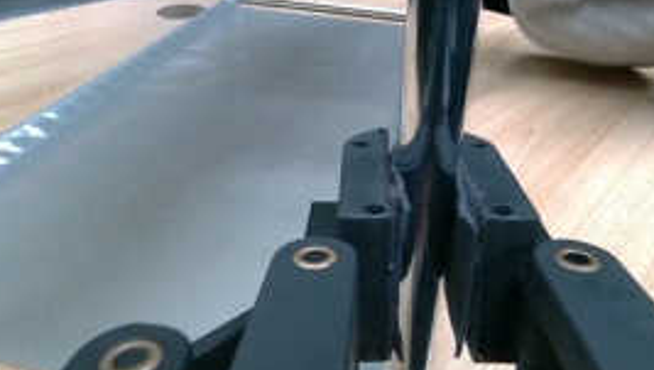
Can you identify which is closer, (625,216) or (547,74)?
(625,216)

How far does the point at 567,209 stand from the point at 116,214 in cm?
24.2

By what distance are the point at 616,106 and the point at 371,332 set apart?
38.6 cm

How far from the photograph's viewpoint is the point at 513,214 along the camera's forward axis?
0.251 ft

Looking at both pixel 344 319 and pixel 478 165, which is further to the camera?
pixel 478 165

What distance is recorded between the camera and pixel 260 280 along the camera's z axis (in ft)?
0.807

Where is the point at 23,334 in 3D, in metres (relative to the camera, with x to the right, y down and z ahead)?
(-0.119, 0.058, 0.222)

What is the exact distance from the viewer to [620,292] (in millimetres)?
63

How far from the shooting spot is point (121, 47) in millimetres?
471

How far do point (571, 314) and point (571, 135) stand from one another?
13.10 inches

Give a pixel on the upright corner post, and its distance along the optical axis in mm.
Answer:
(442, 8), 78 mm

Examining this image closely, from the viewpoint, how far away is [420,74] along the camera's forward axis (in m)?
0.084

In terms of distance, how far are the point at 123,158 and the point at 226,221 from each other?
3.59 inches

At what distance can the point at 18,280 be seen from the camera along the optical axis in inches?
9.66

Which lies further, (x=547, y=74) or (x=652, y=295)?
(x=547, y=74)

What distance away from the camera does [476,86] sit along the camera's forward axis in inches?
16.47

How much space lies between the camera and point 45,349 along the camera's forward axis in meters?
0.217

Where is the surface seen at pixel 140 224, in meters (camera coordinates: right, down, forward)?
(-0.093, 0.019, 0.277)
